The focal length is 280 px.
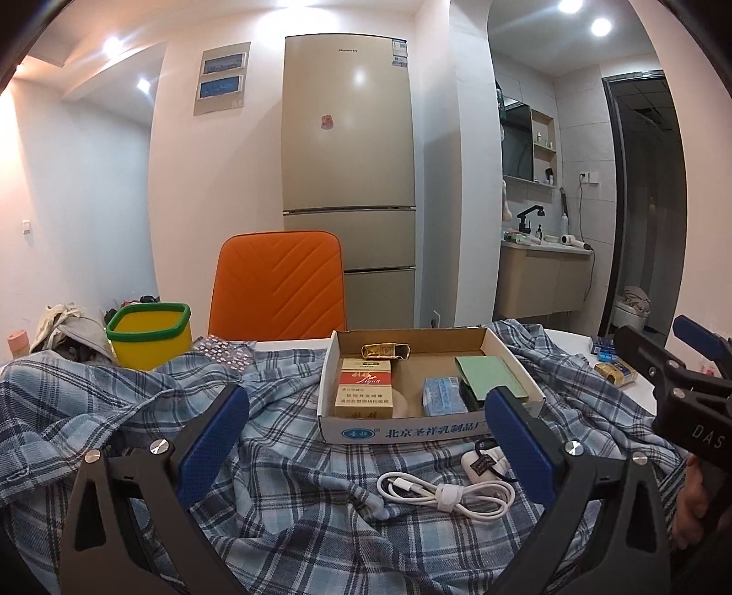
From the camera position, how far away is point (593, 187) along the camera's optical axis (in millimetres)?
1380

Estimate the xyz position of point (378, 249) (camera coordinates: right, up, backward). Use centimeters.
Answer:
(5.4, 22.0, -109.6)

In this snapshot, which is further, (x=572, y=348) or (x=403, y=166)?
(x=403, y=166)

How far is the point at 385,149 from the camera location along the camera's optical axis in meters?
0.974

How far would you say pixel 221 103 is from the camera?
1159mm

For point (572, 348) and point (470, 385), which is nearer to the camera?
point (470, 385)

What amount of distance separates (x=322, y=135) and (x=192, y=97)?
107.9 centimetres

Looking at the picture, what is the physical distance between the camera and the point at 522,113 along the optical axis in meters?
1.393

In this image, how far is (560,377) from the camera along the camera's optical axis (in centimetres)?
30.0

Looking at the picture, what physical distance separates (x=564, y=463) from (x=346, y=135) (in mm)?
1124

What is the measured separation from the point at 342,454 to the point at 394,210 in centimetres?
97.4

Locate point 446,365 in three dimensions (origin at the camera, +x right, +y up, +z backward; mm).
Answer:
(118, -88, -390)

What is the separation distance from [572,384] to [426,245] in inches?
55.49

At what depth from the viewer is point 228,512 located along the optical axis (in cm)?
16.5

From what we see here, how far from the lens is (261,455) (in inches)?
8.33

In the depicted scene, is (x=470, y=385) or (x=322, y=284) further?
(x=322, y=284)

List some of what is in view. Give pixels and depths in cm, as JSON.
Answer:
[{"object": "cardboard box", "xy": [426, 430], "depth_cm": 24.9}, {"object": "plaid shirt", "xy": [293, 462], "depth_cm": 20.6}]

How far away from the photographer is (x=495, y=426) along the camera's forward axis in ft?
0.308
